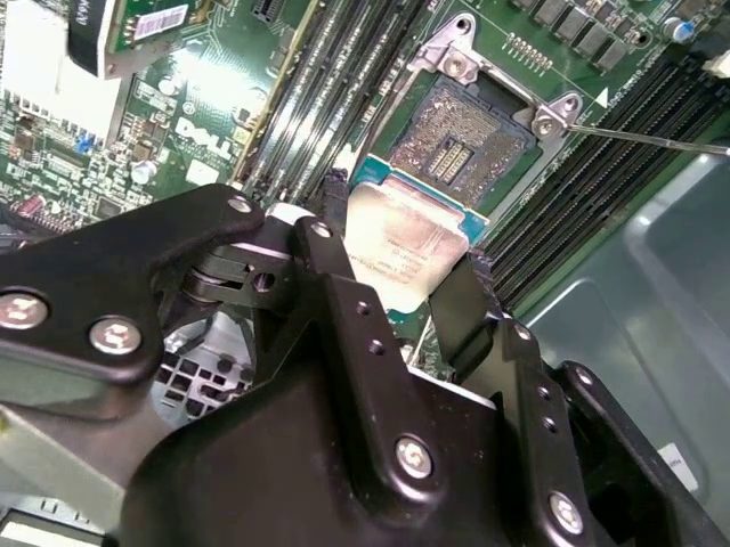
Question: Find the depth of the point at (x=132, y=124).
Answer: 204 mm

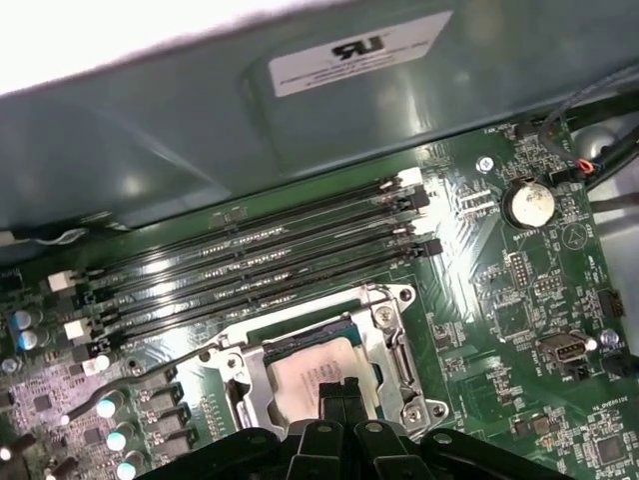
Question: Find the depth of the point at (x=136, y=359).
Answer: 176 mm

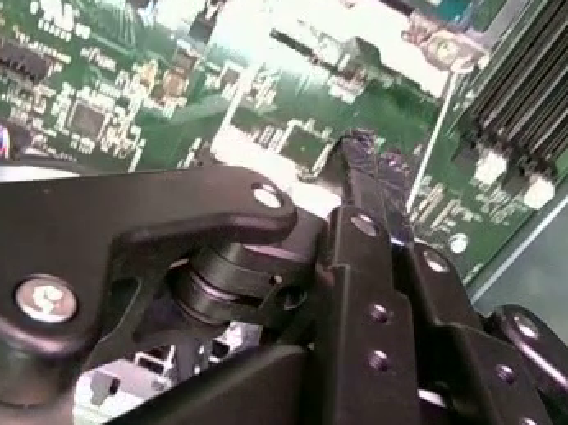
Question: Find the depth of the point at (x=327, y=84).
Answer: 224 mm

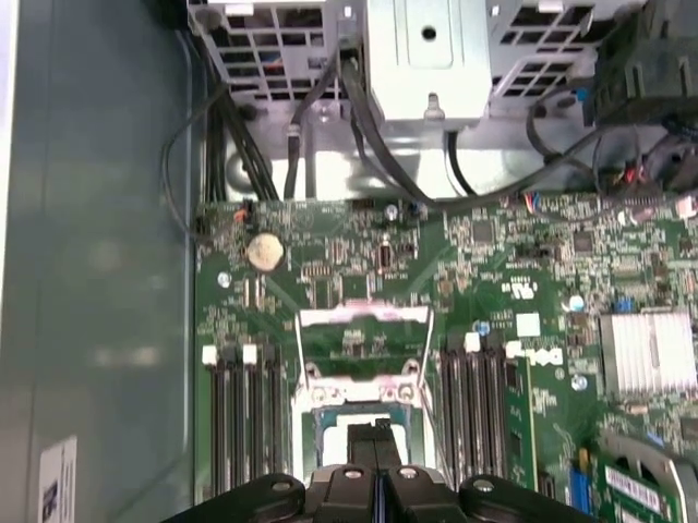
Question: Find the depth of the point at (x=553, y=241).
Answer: 247 mm

